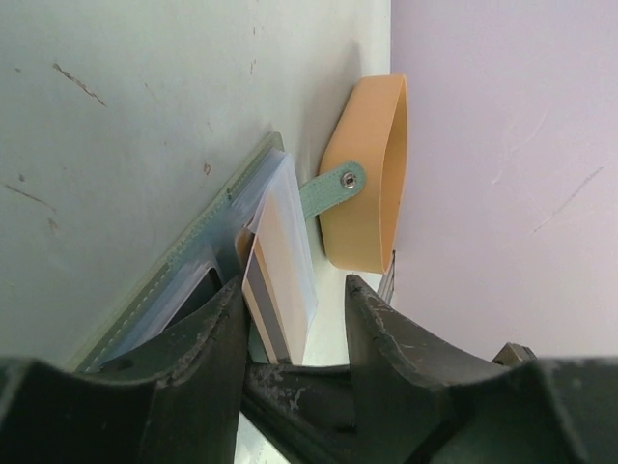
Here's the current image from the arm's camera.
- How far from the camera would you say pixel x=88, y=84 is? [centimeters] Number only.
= 9.5
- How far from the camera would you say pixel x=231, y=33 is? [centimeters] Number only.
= 15.8
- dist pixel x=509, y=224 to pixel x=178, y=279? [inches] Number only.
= 26.2
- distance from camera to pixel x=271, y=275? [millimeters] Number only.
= 166
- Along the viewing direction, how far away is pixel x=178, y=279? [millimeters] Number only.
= 128
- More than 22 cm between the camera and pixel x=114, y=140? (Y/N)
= N
